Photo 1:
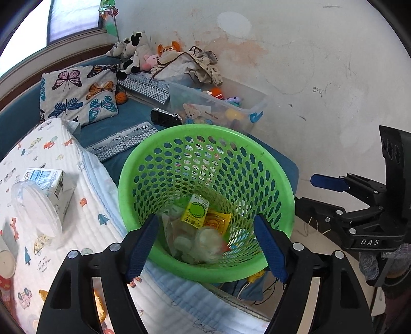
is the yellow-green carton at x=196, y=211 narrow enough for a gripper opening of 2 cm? No.
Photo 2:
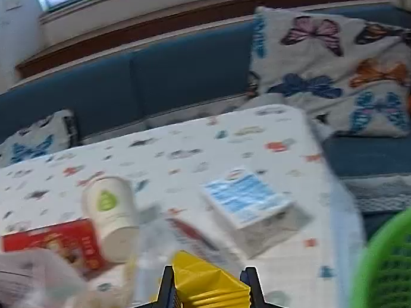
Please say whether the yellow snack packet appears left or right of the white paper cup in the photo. Right.
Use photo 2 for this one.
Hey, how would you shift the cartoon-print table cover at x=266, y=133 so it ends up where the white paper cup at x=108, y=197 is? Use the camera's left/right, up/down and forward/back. Left by 20.5 cm; down by 9.7 cm; back by 17.8 cm.
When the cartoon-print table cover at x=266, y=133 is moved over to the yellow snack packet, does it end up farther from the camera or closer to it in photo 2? Closer.
